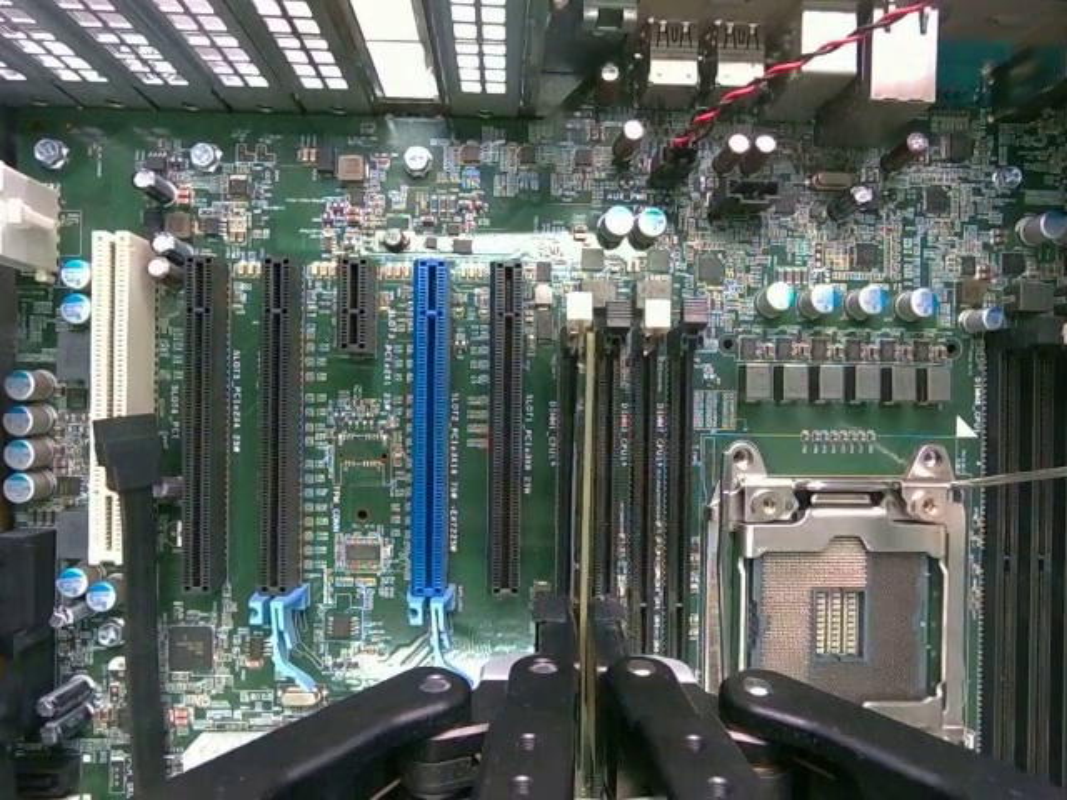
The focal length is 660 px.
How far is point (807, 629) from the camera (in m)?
0.186
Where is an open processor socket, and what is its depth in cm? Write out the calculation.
Position in the image: (839, 600)
Edge pixels: (709, 586), (966, 593)
Apparent size = √((966 − 709)² + (593 − 586)²) = 257 px
Real size ≈ 7.6 cm
Depth = focal length × real size / apparent size = 660 × 7.6 / 257 = 19.5 cm
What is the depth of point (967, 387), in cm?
19.1
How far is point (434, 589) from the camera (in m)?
0.174
